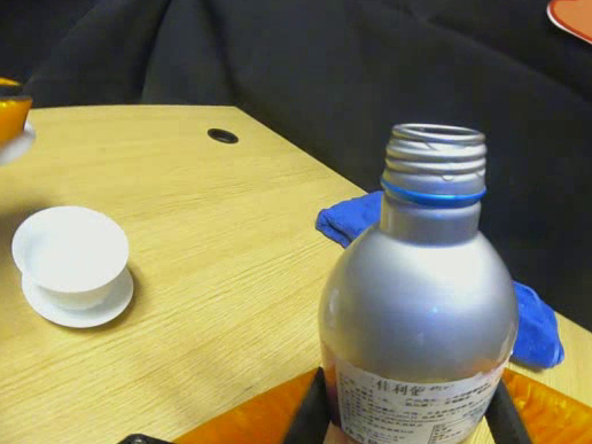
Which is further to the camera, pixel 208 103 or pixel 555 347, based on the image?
pixel 208 103

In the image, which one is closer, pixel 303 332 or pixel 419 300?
pixel 419 300

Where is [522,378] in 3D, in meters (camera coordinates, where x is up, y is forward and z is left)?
(-0.069, 0.108, -0.080)

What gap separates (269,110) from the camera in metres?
0.64

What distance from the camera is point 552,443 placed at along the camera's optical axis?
0.07m

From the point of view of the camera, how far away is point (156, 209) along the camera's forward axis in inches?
14.66

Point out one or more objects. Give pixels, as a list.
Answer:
- water bottle [419,324]

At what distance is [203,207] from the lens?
1.320 ft

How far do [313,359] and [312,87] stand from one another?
0.47 m

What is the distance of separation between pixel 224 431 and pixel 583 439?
0.11 meters

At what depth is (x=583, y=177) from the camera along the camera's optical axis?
0.32 m

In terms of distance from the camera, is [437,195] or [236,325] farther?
[236,325]

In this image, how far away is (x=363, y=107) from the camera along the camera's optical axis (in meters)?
0.51

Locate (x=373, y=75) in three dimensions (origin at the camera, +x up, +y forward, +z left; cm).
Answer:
(23.8, 48.2, -10.0)

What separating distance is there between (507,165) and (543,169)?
0.150 ft

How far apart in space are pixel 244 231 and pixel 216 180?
0.11 m

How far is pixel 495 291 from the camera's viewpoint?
84 millimetres

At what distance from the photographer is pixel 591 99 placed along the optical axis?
0.29 m
